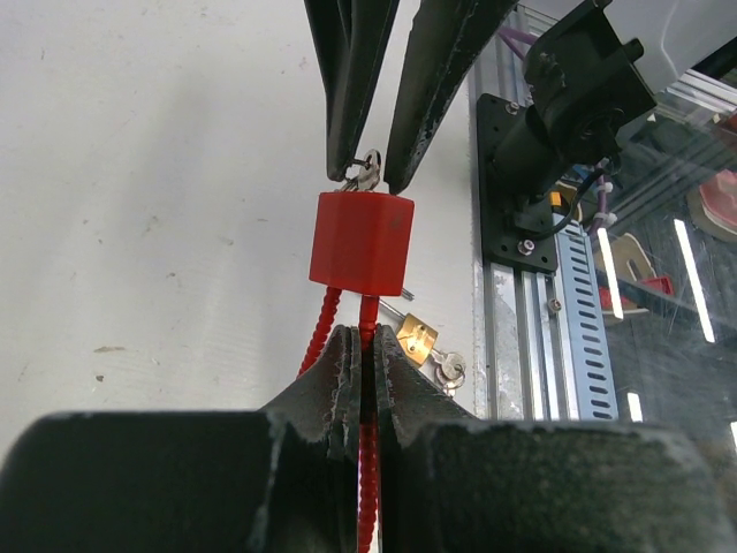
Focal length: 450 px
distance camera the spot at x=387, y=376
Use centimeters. 9.8 centimeters
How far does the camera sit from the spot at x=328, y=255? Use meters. 0.140 meters
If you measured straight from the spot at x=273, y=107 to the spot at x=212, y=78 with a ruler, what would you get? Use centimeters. 5.3 centimeters
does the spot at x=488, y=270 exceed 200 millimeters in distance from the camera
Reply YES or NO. YES
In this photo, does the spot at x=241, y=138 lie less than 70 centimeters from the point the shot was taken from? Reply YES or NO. YES
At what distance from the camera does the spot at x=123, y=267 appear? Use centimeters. 27.6 centimeters
